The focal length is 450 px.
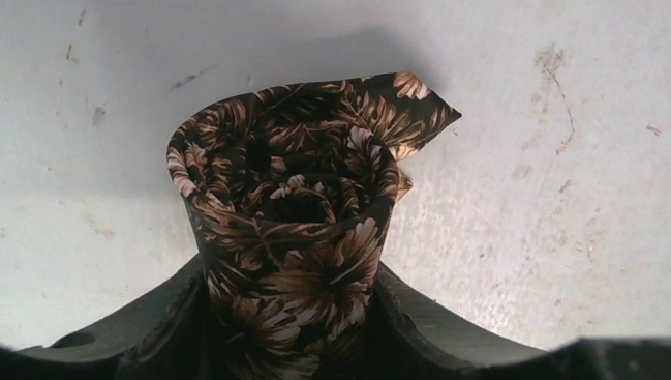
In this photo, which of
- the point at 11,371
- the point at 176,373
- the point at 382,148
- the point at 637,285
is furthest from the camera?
the point at 637,285

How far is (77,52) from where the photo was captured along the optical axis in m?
0.13

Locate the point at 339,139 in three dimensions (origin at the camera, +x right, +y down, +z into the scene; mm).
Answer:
(1, -14, 129)

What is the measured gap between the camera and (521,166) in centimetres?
17.7

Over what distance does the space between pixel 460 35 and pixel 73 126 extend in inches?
5.11

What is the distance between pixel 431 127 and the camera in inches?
5.80

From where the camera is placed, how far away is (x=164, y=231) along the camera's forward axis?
16.1cm

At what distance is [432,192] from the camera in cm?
17.5

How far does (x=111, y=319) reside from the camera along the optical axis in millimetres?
83

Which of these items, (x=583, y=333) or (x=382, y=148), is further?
(x=583, y=333)

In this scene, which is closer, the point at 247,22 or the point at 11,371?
the point at 11,371

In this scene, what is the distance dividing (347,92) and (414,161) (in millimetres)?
45

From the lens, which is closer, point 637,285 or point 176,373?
point 176,373

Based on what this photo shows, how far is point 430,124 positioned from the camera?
14.6 centimetres

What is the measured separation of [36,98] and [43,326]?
0.10 metres

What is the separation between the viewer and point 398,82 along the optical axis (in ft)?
0.45

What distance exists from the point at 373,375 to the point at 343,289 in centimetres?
3.2

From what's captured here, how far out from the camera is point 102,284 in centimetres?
16.6

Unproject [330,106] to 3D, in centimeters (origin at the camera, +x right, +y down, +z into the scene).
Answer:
(-0.2, -2.5, 13.4)

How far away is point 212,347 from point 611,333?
0.21 metres

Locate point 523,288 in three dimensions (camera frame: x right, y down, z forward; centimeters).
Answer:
(8.4, 4.5, 20.6)

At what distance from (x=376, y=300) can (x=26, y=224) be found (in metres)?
0.13

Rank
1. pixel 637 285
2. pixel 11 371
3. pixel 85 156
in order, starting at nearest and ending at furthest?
pixel 11 371, pixel 85 156, pixel 637 285
